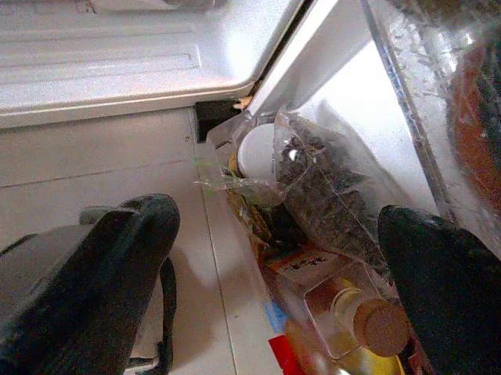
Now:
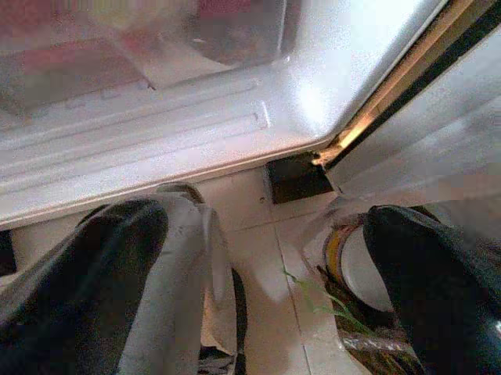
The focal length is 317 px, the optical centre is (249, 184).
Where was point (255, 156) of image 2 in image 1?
[186, 91]
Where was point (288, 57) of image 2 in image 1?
[219, 11]
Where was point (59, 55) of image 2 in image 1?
out of view
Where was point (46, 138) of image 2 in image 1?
out of view
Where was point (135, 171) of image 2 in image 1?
[73, 88]
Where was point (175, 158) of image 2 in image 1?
[114, 81]
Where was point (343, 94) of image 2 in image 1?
[262, 42]
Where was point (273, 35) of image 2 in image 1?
out of view
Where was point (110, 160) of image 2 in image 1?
[47, 75]
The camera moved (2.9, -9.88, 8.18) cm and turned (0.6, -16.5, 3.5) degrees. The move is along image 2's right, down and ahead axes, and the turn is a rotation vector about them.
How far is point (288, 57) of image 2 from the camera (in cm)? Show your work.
Same point in image 1: (219, 11)
Lens distortion: small
Corrected for the turn = (219, 11) rotated by (-0.6, 16.5, -3.5) degrees = (300, 13)
Parallax in y = 13 - 57 = -44 px
Pixels from centre = 13 - 184 = -171 px
Depth = (focal length * move down - pixels from centre * move ahead) / parallax = (317 * (-9.88) - (-171) * 8.18) / (-44) = (-3131.96 - (-1398.78)) / (-44) = -1733.18 / (-44) = 39.4 cm
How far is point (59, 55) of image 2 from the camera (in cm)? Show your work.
Same point in image 1: out of view, so can't triangulate
Estimated depth ≈ 32.4 cm
